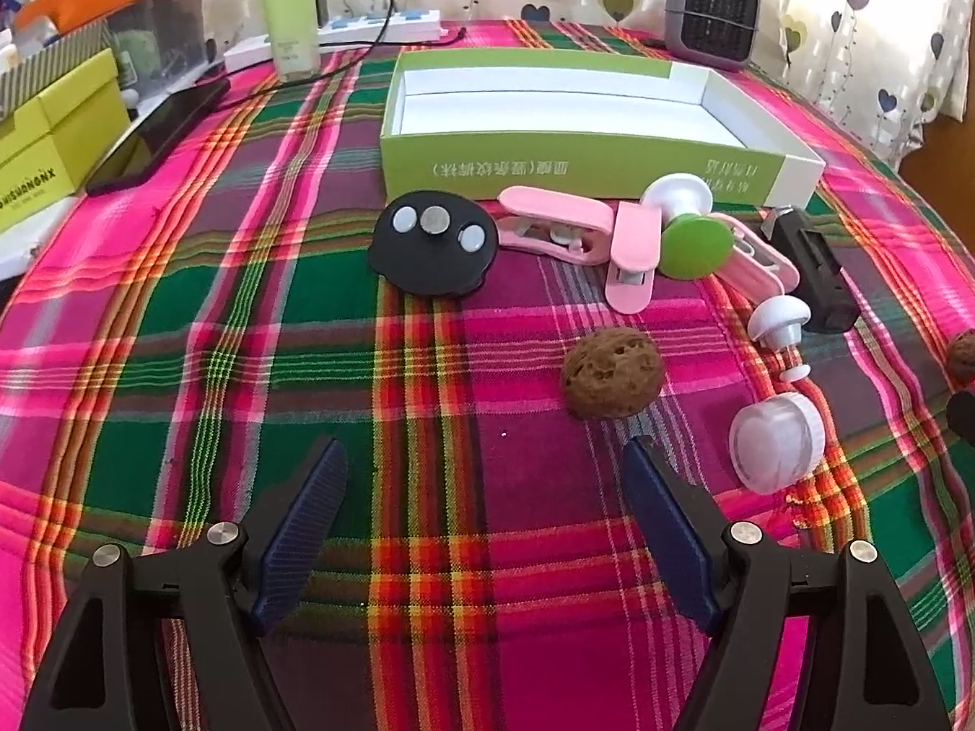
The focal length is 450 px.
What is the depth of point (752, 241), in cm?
16.2
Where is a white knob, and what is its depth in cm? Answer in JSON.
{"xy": [779, 326], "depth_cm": 13.0}
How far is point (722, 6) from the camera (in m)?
0.35
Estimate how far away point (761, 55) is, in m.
0.54
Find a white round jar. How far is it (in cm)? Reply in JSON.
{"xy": [776, 441], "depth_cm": 9.7}
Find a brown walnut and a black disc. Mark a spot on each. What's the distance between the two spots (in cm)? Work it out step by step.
Brown walnut: at (613, 373), depth ≈ 11.4 cm
Black disc: at (433, 243), depth ≈ 15.5 cm
Offset across the image ≈ 6.7 cm
Depth offset = 15.5 - 11.4 = 4.1 cm
Distance = √(offset across the image² + depth offset²) = √(6.7² + 4.1²) = 7.9 cm
